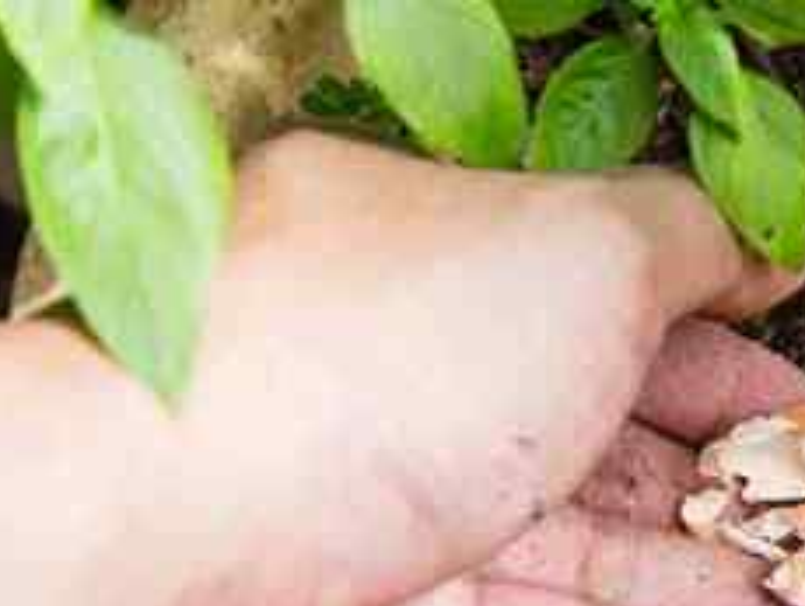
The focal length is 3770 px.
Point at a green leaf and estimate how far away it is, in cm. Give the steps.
Pixel: (764, 173)
Endpoints: (747, 75), (789, 267)
Span in the image = √((789 − 747)² + (267 − 75)²) = 197 px
Real span ≈ 2.6 cm
Distance from the camera = focal length × real span / span in the image = 3770 × 2.6 / 197 = 49.8 cm
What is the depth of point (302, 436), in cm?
49.7
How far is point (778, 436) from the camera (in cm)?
56.7
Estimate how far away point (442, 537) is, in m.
0.517
